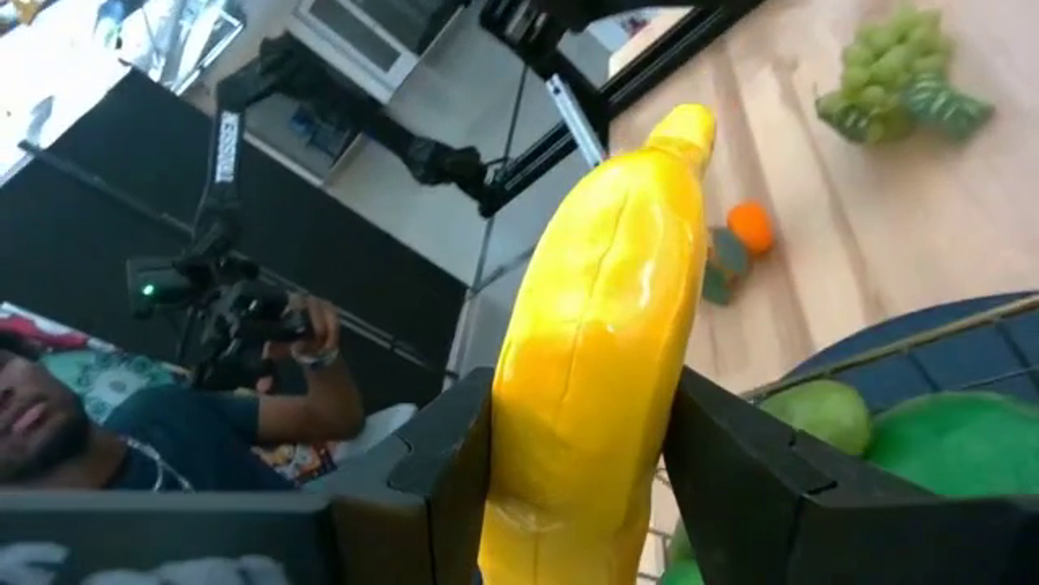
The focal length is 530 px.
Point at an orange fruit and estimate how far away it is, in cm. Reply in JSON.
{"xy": [749, 216], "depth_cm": 41.2}
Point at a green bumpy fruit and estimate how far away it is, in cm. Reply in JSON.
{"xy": [820, 407], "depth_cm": 19.2}
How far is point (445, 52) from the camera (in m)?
5.31
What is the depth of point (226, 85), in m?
0.65
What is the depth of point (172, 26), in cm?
402.5
